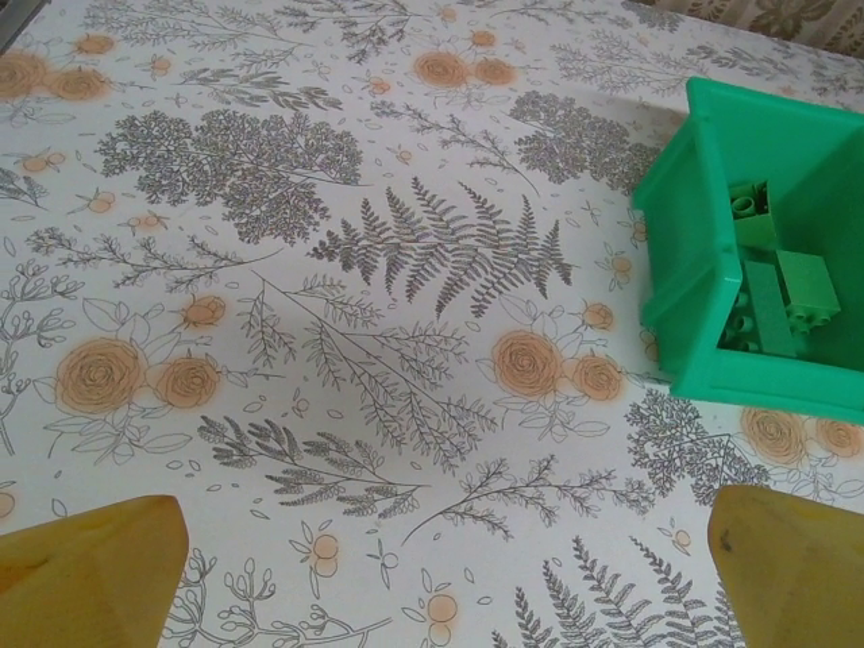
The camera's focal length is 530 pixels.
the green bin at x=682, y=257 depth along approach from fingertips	21.5 cm.
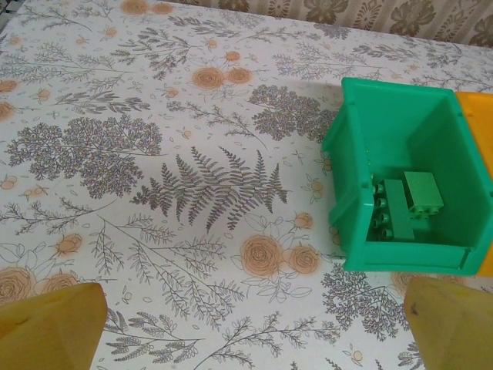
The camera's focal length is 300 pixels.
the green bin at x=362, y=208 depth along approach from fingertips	13.5 cm.
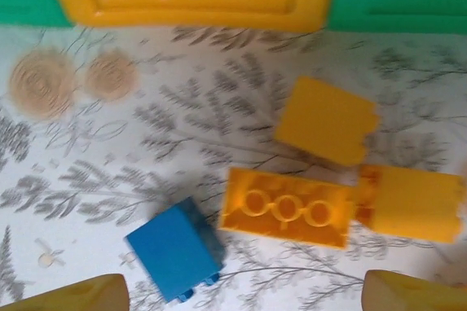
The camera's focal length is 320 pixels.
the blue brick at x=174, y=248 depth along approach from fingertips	5.2 cm.
